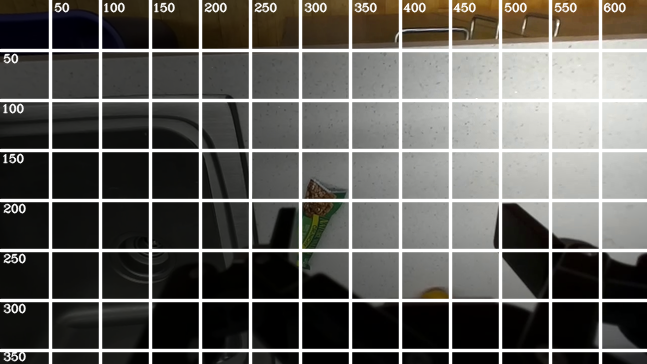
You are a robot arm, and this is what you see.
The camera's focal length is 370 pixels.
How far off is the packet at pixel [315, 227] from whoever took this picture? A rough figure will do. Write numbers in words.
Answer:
Forty-eight centimetres.
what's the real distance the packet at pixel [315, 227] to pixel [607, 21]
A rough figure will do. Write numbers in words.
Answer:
One hundred thirteen centimetres.
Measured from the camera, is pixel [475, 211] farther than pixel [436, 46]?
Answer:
Yes.
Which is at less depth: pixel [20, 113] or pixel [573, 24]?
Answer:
Pixel [20, 113].
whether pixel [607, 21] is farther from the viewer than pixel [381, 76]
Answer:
Yes.
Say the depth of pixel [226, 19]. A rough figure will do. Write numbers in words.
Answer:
One hundred seventeen centimetres.
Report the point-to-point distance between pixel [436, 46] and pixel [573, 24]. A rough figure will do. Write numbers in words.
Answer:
Eighty-nine centimetres.
